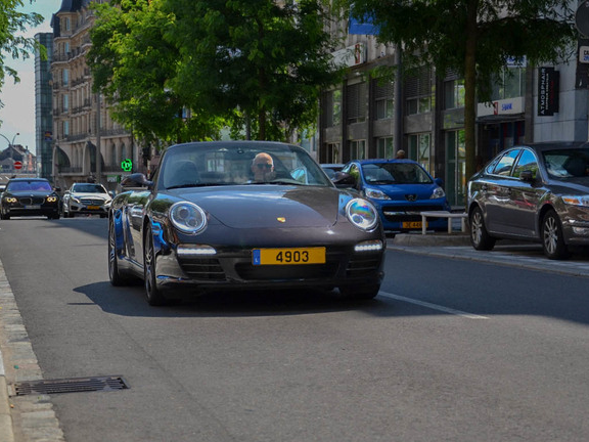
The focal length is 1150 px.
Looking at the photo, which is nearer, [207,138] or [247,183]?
[247,183]

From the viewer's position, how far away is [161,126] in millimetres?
49459

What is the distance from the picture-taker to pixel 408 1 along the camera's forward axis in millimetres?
20264

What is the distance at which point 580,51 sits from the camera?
61.3 feet

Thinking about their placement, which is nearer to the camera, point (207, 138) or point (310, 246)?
point (310, 246)

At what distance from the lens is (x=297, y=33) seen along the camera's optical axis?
3547 centimetres

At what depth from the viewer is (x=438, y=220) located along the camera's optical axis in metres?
22.0

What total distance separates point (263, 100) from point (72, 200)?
11974mm

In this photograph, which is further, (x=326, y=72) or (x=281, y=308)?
(x=326, y=72)

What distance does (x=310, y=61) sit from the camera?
3656 cm

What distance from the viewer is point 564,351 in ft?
22.3

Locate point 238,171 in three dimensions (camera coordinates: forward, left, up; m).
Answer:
(9.85, 0.48, 0.42)

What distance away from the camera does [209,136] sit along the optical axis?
53350 millimetres

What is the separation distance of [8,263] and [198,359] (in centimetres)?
965

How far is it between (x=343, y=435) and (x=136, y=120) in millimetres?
45834

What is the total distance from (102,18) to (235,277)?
177ft

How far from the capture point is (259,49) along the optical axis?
3479cm

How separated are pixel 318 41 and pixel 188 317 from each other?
93.0ft

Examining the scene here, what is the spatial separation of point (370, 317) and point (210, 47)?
2744 centimetres

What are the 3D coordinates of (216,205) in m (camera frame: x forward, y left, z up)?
(8.90, 0.60, 0.12)

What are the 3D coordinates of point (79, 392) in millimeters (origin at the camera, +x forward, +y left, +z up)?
(5846, 1088, -866)

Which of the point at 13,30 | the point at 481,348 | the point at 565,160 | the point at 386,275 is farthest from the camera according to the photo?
the point at 13,30

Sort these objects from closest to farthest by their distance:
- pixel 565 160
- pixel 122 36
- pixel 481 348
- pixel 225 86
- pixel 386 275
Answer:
pixel 481 348 → pixel 386 275 → pixel 565 160 → pixel 225 86 → pixel 122 36
